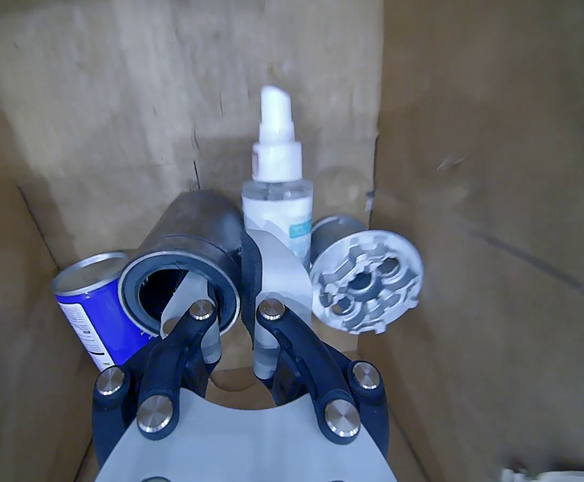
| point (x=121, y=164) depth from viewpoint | 13.7cm |
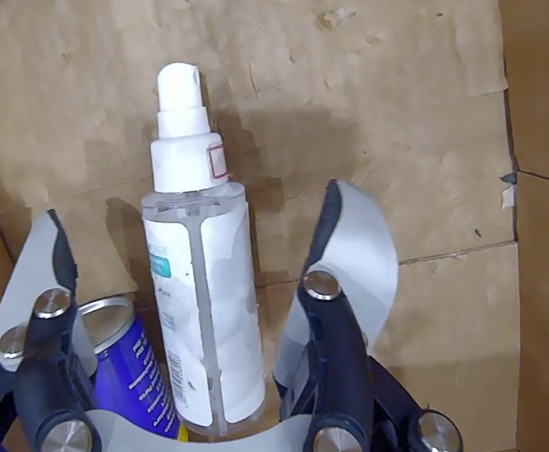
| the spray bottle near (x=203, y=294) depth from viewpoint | 13.2cm |
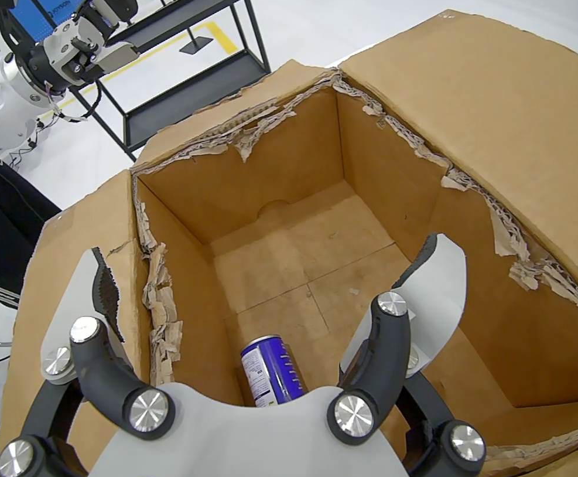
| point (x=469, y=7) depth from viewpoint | 163.8cm |
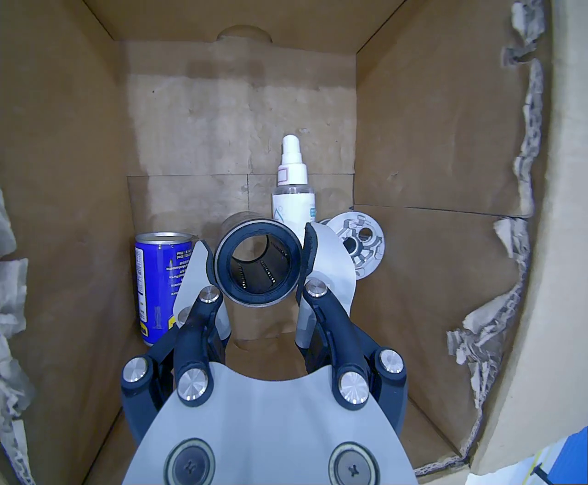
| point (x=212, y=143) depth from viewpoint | 20.5cm |
